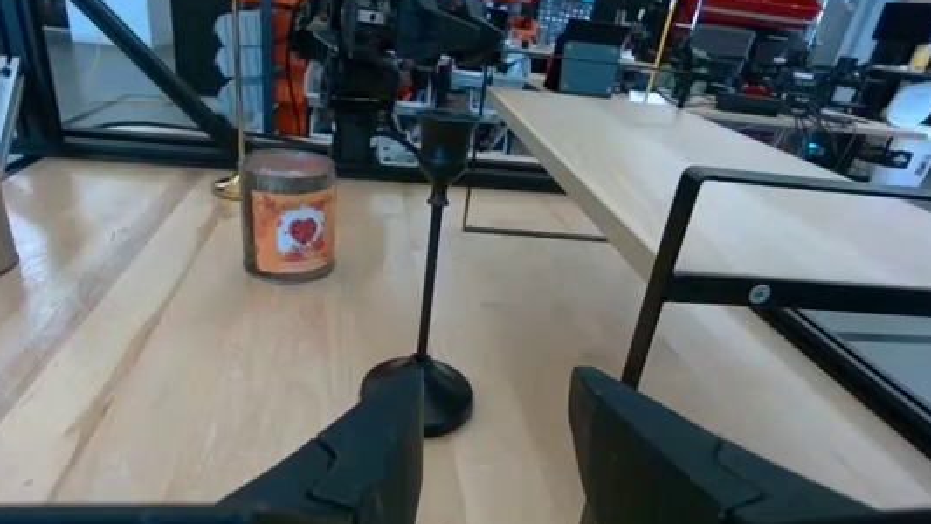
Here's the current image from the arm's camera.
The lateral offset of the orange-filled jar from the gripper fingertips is 125 millimetres to the left.
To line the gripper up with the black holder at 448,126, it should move 7 millimetres to the left and 36 millimetres up.
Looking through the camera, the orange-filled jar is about 420 millimetres away.
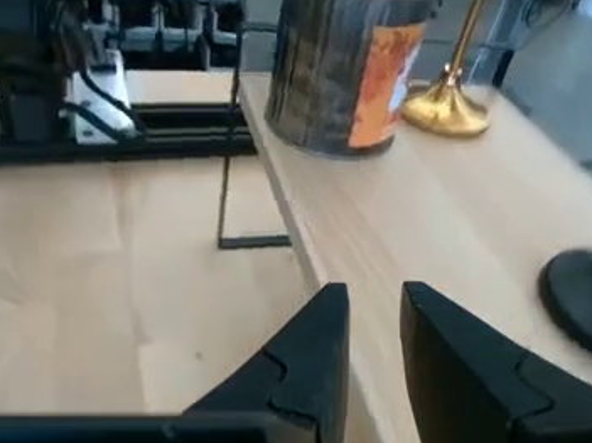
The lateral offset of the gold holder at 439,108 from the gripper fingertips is 65 millimetres to the right.
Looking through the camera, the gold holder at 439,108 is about 345 millimetres away.
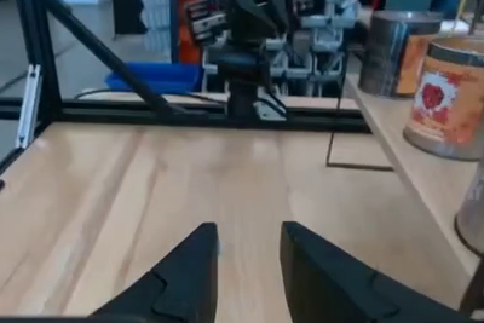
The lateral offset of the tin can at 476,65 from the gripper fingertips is 193 millimetres to the right.
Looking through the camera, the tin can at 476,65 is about 295 millimetres away.
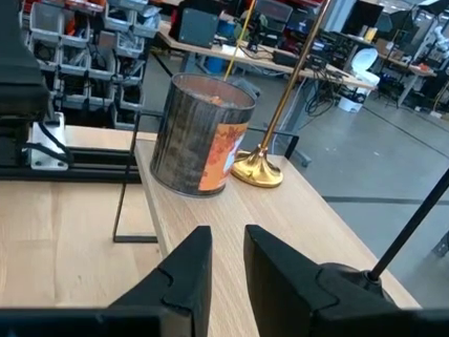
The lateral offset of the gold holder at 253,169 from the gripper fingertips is 53 millimetres to the right.
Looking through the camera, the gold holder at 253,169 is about 359 millimetres away.
